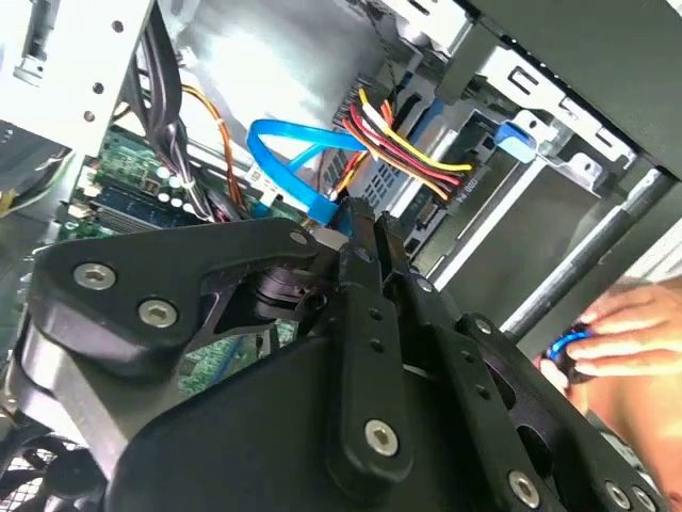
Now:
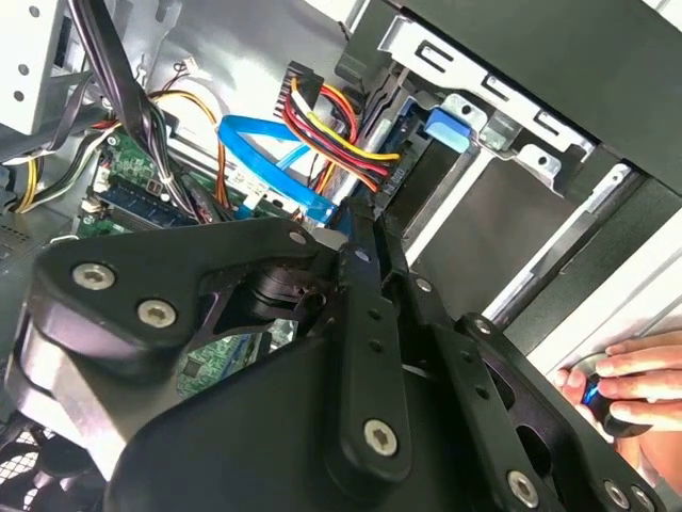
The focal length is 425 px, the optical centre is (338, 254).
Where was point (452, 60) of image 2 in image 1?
[537, 83]
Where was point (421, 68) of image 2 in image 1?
[510, 91]
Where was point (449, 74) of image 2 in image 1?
[532, 96]
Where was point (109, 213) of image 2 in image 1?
[98, 217]
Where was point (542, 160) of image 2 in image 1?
[587, 166]
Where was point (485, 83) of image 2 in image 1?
[561, 104]
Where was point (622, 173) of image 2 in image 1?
[654, 176]
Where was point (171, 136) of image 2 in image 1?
hidden
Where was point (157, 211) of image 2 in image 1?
[156, 212]
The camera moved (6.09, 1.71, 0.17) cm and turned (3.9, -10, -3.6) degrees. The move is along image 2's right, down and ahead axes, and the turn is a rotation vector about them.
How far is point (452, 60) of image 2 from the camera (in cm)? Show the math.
In image 1: (537, 83)
Lens distortion: small
With the camera's turn undone = (537, 83) rotated by (-3.9, 10, 3.6) degrees = (641, 116)
Disparity in x = 641 - 452 = 189 px
Pixels from centre = 641 - 338 = 303 px
Depth = (focal length * move right - pixels from centre * move ahead) / disparity = (425 * 6.09 - 303 * 0.17) / 189 = (2588.25 - 51.51) / 189 = 2536.74 / 189 = 13.4 cm
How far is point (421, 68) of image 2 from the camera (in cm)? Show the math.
In image 1: (510, 91)
Lens distortion: small
With the camera's turn undone = (510, 91) rotated by (-3.9, 10, 3.6) degrees = (608, 124)
Disparity in x = 608 - 421 = 187 px
Pixels from centre = 608 - 338 = 270 px
Depth = (focal length * move right - pixels from centre * move ahead) / disparity = (425 * 6.09 - 270 * 0.17) / 187 = (2588.25 - 45.9) / 187 = 2542.35 / 187 = 13.6 cm
